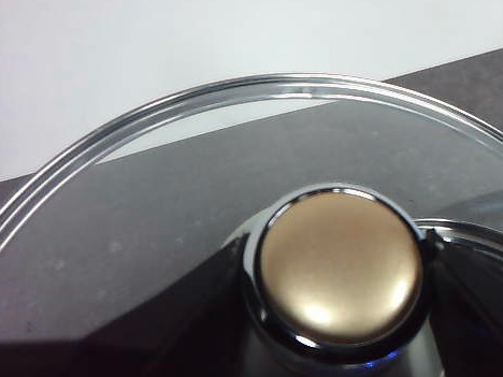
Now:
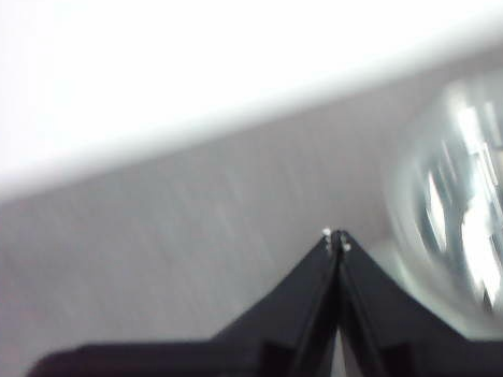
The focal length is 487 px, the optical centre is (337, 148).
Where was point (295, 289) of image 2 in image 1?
on the gripper
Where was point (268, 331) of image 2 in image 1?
on the gripper
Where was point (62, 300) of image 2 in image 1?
out of view
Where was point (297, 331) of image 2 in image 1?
on the gripper
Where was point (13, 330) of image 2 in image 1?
out of view
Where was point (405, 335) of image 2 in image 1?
on the gripper
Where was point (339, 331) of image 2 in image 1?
on the gripper
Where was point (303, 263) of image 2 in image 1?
on the gripper
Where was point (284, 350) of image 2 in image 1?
on the gripper
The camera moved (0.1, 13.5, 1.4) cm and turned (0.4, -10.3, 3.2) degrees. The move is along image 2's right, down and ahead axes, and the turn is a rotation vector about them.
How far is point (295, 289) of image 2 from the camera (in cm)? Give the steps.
Same point in image 1: it moves with the camera, so can't triangulate
Estimated depth: about 9.6 cm
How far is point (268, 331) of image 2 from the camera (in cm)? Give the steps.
Same point in image 1: it moves with the camera, so can't triangulate
Estimated depth: about 8.1 cm
